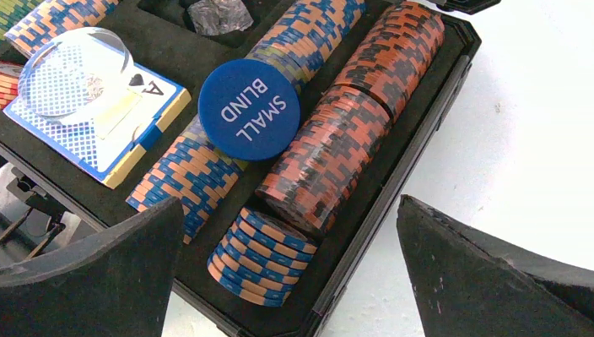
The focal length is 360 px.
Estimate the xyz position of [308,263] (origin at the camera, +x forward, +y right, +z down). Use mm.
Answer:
(157, 5, 41)

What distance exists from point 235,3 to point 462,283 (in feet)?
0.766

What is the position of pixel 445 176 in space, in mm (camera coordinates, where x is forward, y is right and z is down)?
(224, 91, 5)

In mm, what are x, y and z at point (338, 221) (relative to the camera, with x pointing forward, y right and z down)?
(167, 19, 24)

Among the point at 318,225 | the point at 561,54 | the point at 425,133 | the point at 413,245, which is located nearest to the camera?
the point at 413,245

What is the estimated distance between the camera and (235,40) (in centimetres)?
22.8

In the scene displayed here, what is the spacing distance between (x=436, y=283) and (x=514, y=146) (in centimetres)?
15.8

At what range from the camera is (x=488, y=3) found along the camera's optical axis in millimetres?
199

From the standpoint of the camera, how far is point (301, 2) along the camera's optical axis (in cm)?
20.6

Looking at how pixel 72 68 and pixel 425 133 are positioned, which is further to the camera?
pixel 72 68

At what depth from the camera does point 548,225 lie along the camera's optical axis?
0.676 ft

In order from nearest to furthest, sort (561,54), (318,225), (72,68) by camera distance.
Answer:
(318,225), (72,68), (561,54)

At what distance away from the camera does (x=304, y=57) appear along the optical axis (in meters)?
0.192

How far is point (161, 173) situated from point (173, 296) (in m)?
0.084

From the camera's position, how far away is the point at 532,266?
0.252 ft

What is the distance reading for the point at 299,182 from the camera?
6.19 inches

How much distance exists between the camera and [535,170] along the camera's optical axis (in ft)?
0.723

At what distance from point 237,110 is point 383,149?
7.3cm

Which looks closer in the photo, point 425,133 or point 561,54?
point 425,133

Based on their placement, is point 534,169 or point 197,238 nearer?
point 197,238

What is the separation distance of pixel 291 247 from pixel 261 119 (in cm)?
6.0

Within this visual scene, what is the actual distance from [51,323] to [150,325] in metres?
0.051

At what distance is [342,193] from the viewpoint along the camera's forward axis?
16.4cm
